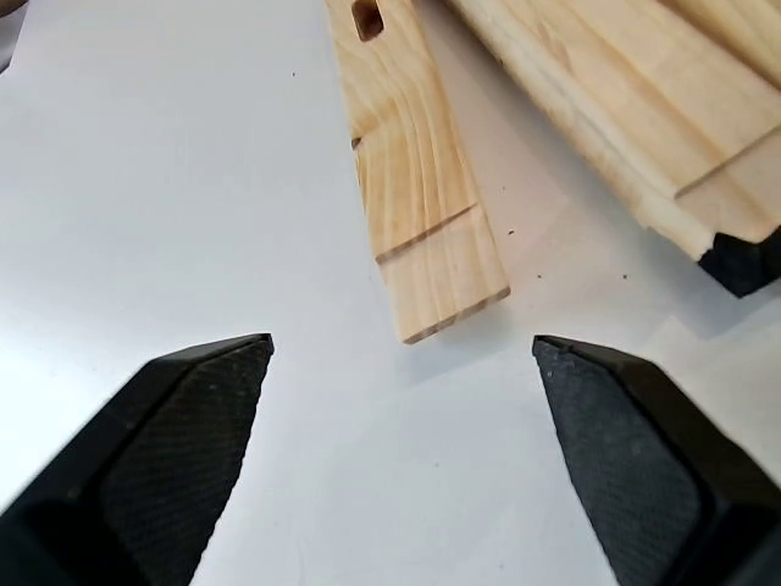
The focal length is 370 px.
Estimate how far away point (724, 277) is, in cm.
8.6
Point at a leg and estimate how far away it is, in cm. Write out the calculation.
Position in the image: (409, 183)
Opposite edges: (358, 175), (458, 142)
Span in pixels = √((458 − 358)² + (175 − 142)²) = 105 px
Actual span ≈ 3.5 cm
Depth = focal length × actual span ÷ span in pixels = 370 × 3.5 ÷ 105 = 12.3 cm
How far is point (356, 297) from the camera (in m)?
0.131
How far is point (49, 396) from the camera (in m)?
0.172
